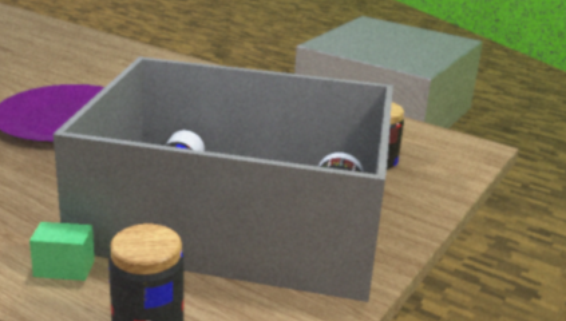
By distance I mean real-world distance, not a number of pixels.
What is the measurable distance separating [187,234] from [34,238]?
18.6cm

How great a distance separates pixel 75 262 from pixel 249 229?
0.217 m

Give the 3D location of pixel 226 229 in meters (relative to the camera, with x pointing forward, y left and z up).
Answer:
(0.865, 0.069, -0.084)

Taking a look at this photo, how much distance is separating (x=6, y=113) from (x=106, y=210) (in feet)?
1.612

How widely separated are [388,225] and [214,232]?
0.287 m

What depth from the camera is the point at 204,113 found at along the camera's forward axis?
1.127 metres

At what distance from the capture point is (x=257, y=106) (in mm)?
1106

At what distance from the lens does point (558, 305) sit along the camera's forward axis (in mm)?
1894

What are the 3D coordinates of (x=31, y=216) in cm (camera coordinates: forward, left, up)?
(99.3, 35.7, -7.9)

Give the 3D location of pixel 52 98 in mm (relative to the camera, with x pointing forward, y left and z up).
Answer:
(1344, 446, 120)

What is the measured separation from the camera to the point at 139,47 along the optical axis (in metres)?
1.667

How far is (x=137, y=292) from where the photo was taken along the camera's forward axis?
27.41 inches

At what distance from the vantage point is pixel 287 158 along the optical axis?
1.138 metres

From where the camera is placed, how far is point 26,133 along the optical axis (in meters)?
1.202

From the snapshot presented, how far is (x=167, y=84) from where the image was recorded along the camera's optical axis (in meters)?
1.115

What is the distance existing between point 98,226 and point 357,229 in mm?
329

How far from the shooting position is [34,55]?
157.7cm
